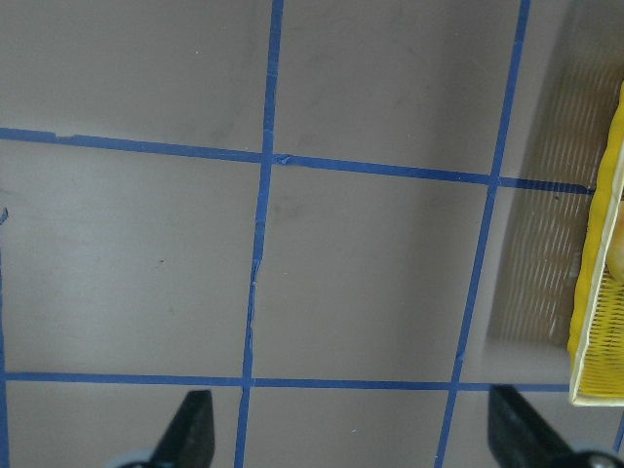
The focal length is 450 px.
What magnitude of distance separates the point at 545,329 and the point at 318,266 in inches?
11.06

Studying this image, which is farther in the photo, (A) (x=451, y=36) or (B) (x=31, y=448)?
(B) (x=31, y=448)

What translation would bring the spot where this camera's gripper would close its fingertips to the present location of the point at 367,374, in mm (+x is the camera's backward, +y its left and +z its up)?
(-349, -48, -101)

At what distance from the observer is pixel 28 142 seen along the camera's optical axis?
40.7 centimetres

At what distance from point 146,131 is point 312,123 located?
6.08 inches

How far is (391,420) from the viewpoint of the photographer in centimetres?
52.7

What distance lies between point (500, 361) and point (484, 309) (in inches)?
2.81

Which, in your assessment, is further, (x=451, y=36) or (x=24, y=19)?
(x=451, y=36)

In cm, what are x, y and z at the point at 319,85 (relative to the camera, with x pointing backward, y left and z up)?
(-42.9, -0.5, 14.1)

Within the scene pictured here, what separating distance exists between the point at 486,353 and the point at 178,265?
35.7 centimetres

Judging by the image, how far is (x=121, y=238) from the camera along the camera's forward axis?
17.23 inches

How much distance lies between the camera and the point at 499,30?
1.444 feet

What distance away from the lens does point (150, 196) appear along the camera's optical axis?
0.43 m

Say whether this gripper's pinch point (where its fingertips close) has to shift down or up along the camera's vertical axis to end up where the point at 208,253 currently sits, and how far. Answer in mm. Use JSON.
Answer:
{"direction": "up", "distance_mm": 39}

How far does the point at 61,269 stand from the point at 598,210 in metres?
0.53

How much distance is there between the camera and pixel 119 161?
42.1cm

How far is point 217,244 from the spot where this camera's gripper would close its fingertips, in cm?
31.5

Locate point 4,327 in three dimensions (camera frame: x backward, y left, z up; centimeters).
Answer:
(-44.2, 30.4, -9.1)

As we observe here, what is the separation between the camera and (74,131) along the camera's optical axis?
41.0cm

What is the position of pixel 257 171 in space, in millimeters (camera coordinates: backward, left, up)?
(-441, 55, 61)

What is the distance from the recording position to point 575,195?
19.36 inches

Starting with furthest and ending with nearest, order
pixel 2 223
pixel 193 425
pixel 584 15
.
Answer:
pixel 584 15 → pixel 2 223 → pixel 193 425

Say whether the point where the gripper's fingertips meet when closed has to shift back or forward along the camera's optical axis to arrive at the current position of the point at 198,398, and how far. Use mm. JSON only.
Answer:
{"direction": "back", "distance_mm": 20}

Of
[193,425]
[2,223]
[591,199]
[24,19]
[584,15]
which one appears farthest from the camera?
[591,199]

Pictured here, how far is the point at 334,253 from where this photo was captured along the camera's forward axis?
47.1cm

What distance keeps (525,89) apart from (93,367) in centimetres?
52.3

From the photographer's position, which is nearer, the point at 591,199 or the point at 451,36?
the point at 451,36
